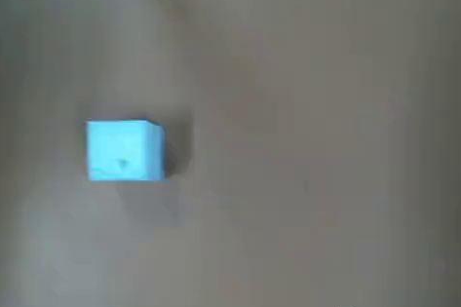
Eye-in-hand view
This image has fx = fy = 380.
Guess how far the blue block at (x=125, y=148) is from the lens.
The camera is 37.6 centimeters from the blue block at (x=125, y=148).
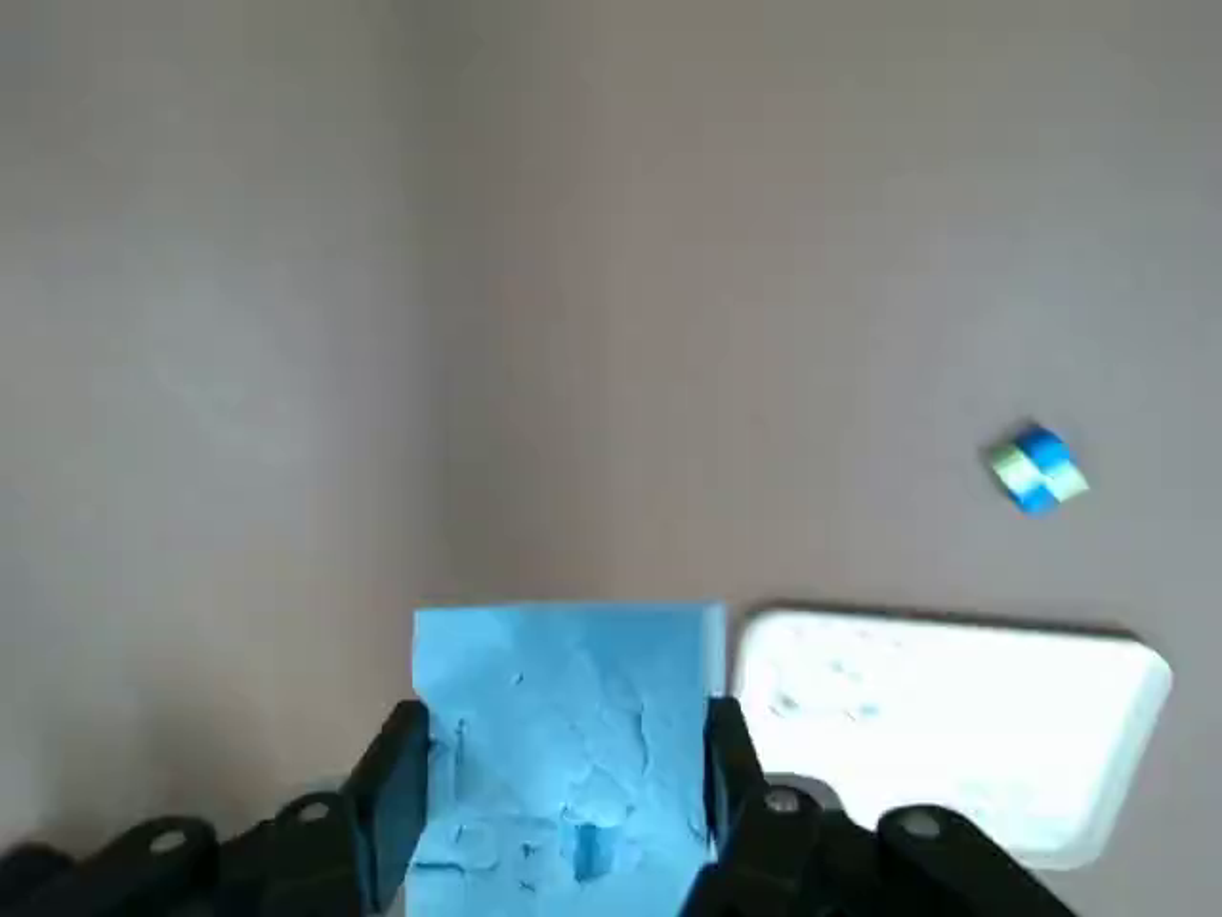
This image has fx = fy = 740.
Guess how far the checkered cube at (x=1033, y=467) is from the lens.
The camera is 47.3 centimeters from the checkered cube at (x=1033, y=467).
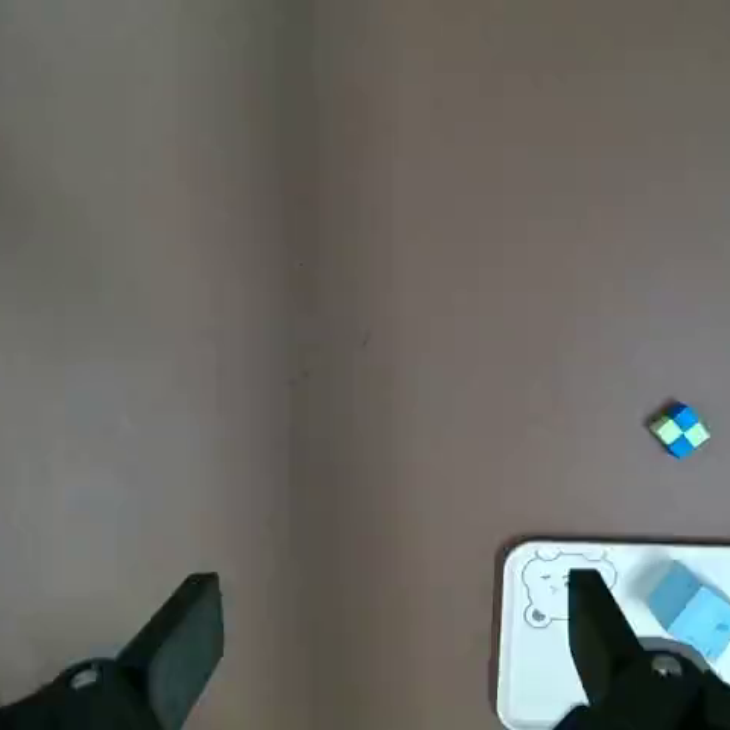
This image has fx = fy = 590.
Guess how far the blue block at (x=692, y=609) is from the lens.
The camera is 57.9 centimeters from the blue block at (x=692, y=609).
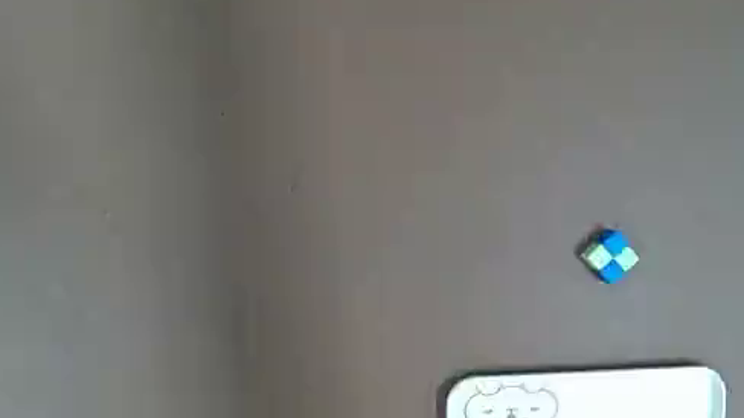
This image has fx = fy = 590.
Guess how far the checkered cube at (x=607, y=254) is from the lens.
The camera is 60.6 centimeters from the checkered cube at (x=607, y=254).
